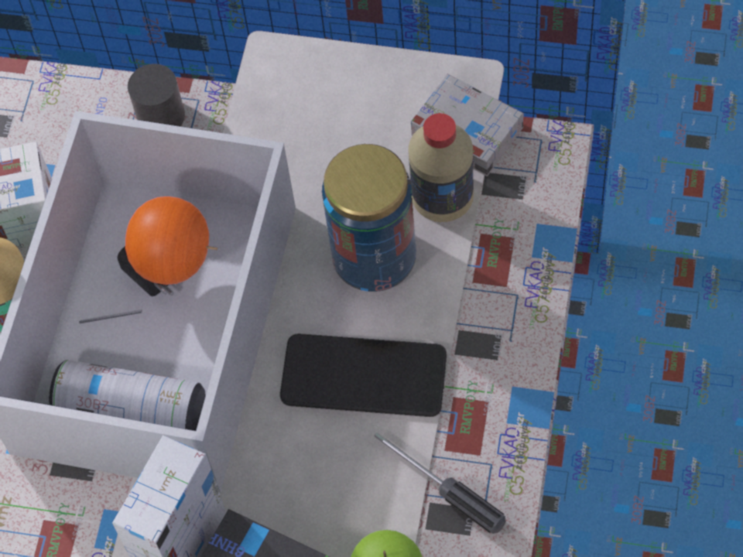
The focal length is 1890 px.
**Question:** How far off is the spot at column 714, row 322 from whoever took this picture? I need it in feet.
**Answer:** Looks like 8.8 feet.

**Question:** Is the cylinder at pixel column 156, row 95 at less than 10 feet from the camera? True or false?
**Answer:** true

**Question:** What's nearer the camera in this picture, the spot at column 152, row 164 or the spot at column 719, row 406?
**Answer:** That's the spot at column 152, row 164.

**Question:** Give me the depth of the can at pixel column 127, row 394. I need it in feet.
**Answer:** 5.6 feet.

